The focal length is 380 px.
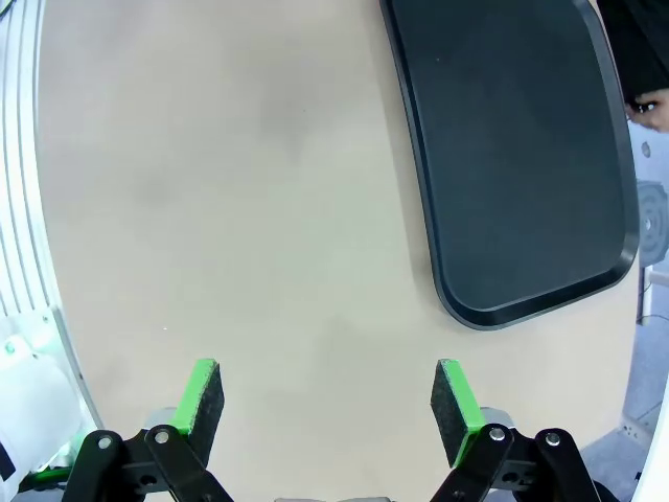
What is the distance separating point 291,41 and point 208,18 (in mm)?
74

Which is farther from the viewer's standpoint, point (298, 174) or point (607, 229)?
point (607, 229)

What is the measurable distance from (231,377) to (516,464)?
25.9 centimetres

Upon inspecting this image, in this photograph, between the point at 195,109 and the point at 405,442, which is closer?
the point at 195,109

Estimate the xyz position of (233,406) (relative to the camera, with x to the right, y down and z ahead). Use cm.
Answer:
(-8.8, 12.6, 30.0)

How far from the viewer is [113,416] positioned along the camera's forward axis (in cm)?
28.7

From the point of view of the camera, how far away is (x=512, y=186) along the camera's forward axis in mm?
304

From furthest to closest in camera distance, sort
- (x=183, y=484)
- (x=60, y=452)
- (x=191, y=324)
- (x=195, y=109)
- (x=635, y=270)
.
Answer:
(x=60, y=452) → (x=635, y=270) → (x=191, y=324) → (x=195, y=109) → (x=183, y=484)

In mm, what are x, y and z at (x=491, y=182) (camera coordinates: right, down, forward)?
(134, -66, 301)

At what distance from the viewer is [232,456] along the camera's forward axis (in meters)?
0.307

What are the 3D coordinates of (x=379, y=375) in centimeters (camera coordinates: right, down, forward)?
(3.8, 10.1, 31.5)

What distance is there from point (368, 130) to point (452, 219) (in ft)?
0.324

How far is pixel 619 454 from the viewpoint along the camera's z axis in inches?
59.60

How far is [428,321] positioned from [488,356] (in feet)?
0.252

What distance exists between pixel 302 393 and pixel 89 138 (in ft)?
0.921

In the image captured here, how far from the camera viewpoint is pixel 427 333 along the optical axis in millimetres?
315

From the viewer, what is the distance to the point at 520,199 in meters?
0.307

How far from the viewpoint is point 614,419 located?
0.381 meters

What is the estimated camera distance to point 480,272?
1.018ft

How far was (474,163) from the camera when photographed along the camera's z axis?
296mm

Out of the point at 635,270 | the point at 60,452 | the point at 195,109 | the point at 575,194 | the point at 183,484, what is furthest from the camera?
the point at 60,452

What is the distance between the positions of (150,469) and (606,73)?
0.487m

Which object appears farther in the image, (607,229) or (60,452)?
(60,452)
